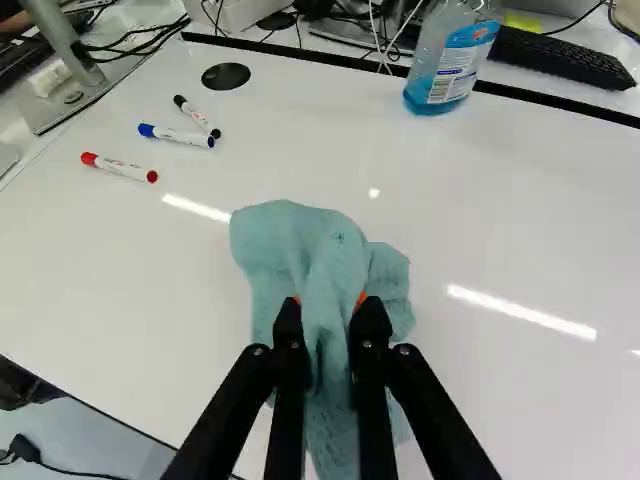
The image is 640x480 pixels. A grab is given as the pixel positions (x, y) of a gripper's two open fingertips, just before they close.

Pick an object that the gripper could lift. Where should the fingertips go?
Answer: [[110, 180], [127, 161]]

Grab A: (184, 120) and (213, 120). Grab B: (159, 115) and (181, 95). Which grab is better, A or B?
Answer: A

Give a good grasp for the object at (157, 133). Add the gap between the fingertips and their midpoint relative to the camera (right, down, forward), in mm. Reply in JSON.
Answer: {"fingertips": [[166, 146], [206, 112]], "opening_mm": 90, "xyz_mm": [-220, -188, 370]}

